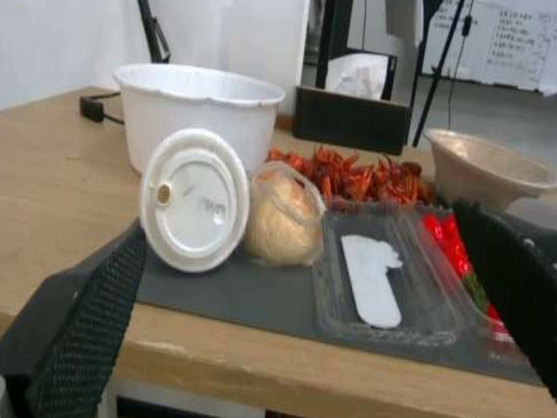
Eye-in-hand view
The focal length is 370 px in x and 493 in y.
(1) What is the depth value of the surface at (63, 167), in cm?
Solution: 44.4 cm
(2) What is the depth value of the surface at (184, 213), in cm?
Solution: 28.1 cm
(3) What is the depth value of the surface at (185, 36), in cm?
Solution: 80.3 cm
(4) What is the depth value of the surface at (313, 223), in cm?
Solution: 33.1 cm
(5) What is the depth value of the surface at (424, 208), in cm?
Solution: 43.0 cm
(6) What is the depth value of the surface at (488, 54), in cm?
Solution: 249.3 cm
